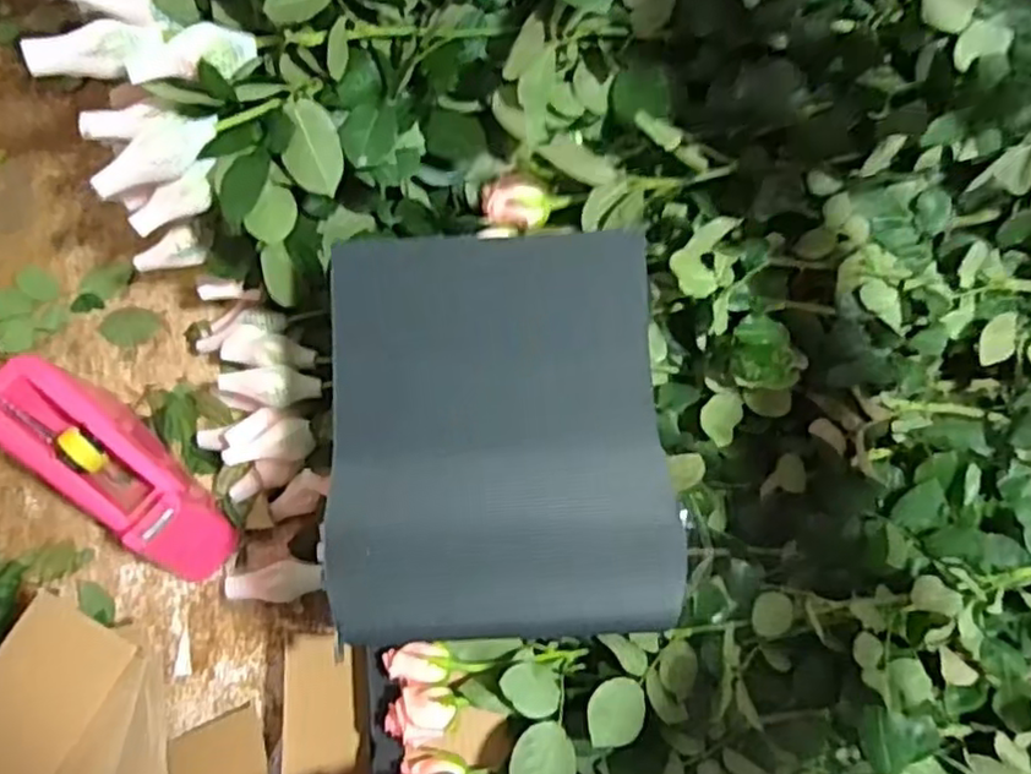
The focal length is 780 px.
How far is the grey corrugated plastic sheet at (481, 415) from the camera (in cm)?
49.5
